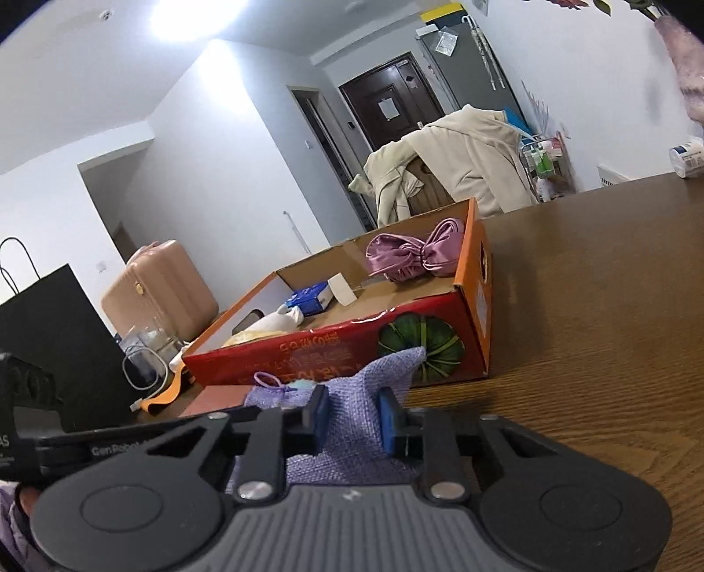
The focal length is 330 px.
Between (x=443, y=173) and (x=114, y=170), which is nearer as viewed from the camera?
(x=443, y=173)

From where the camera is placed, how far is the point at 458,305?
7.28 inches

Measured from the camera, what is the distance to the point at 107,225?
3.796 meters

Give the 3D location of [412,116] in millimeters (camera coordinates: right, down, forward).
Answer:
(807, -2806, 3891)

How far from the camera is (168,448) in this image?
0.234ft

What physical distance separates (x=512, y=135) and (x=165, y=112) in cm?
351.7

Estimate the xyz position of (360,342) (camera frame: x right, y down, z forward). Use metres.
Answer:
(0.004, 0.017, 0.226)

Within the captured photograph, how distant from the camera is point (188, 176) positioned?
294.0 cm

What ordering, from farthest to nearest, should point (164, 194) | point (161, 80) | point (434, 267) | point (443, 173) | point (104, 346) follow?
point (164, 194) > point (161, 80) > point (443, 173) > point (104, 346) > point (434, 267)

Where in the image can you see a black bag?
(53, 352)

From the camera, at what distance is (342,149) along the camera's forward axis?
3.786m

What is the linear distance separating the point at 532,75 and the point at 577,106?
650 millimetres

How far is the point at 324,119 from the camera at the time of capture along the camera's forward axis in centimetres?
361.9

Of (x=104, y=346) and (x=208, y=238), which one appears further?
(x=208, y=238)

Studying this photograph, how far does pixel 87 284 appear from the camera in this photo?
209.4cm

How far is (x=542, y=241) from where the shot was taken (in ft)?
1.080

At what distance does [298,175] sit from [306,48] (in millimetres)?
2270

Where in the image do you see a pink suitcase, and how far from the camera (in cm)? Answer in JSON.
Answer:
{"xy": [159, 295], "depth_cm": 61.5}

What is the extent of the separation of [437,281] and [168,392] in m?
0.447
